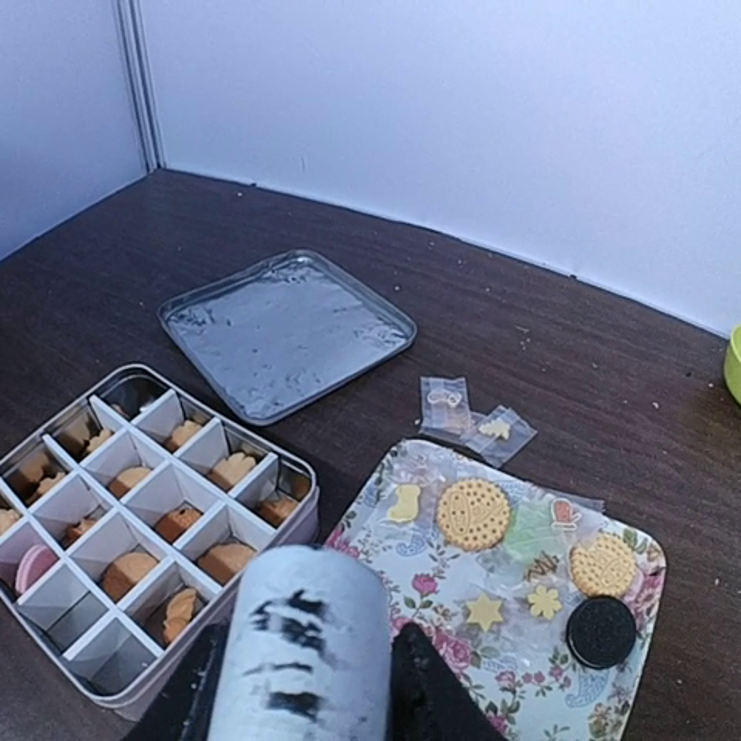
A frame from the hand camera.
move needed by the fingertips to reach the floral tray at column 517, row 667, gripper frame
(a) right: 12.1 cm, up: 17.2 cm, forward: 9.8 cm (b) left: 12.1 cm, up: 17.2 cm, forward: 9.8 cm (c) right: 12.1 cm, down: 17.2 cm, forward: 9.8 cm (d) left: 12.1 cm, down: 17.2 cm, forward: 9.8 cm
c
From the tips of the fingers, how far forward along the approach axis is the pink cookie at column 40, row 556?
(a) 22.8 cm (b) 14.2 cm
b
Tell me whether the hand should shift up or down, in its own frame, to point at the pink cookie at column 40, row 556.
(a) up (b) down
b
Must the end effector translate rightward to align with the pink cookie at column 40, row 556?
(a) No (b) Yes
a
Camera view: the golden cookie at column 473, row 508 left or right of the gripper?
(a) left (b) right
b
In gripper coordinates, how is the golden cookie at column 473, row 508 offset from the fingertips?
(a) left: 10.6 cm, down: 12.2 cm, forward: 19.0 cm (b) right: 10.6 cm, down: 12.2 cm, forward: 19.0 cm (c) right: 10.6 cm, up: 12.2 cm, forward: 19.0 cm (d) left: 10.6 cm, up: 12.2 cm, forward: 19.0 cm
b
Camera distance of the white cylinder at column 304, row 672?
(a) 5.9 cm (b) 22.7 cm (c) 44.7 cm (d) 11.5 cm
a
